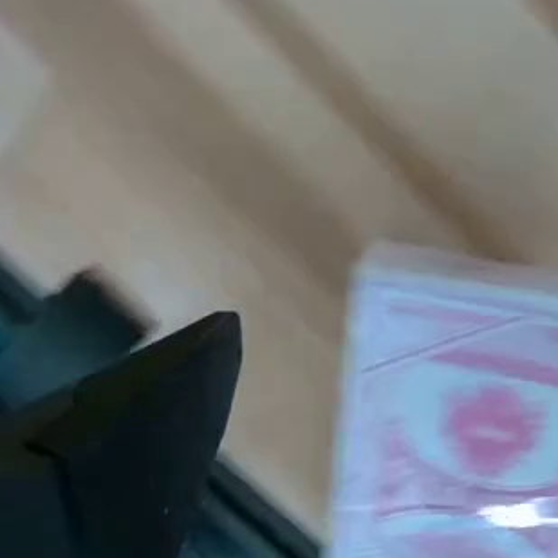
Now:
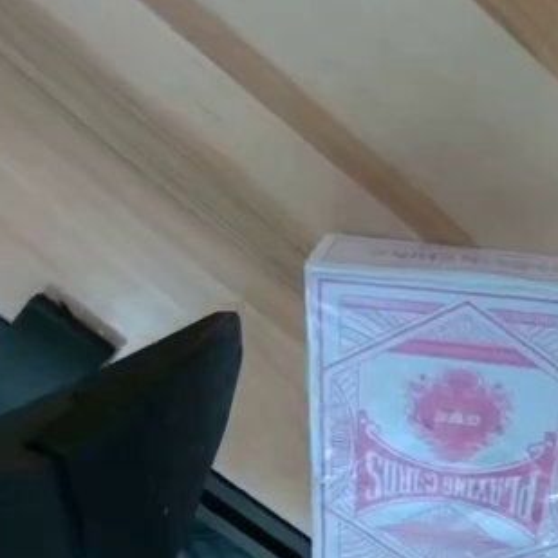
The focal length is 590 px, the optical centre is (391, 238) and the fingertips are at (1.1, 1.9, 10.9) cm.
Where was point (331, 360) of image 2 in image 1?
[370, 364]
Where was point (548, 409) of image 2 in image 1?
out of view
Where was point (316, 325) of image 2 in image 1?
[359, 328]
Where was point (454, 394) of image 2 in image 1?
[490, 408]
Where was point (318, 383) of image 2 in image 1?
[354, 387]
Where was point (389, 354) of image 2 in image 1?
[429, 363]
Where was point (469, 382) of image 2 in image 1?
[506, 397]
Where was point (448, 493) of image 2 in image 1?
[473, 508]
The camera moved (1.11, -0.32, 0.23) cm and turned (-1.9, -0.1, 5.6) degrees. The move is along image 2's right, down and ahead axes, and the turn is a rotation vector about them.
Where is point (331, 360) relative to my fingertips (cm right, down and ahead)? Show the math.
In image 1: (370, 364)
Lens distortion: small
With the camera's turn undone = (370, 364) rotated by (1.9, 0.1, -5.6) degrees = (383, 345)
Disparity in x = 383 - 331 = 52 px
Pixels from centre = 383 - 391 = -8 px
Depth = (focal length * move right - pixels from centre * move ahead) / disparity = (590 * 1.11 - (-8) * 0.23) / 52 = (654.9 - (-1.84)) / 52 = 656.74 / 52 = 12.6 cm
Right of the camera = (x - centre x) * depth / focal length = (331 - 391) * 12.6 / 590 = -1.3 cm
Down from the camera = (y - centre y) * depth / focal length = (360 - 238) * 12.6 / 590 = 2.6 cm
Offset = (right, down, depth) - fingertips = (-1.3, 2.6, 12.6) - (1.1, 1.9, 10.9) = (-2.4, 0.7, 1.7) cm
Between the fingers? maybe
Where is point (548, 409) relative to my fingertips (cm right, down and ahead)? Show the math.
In image 1: out of view, so can't triangulate
Estimated depth: about 12.0 cm
Right of the camera = (x - centre x) * depth / focal length = (548 - 391) * 12.0 / 590 = 3.2 cm
Down from the camera = (y - centre y) * depth / focal length = (409 - 238) * 12.0 / 590 = 3.5 cm
Offset = (right, down, depth) - fingertips = (3.2, 3.5, 12.0) - (1.1, 1.9, 10.9) = (2.1, 1.6, 1.1) cm
Between the fingers? no
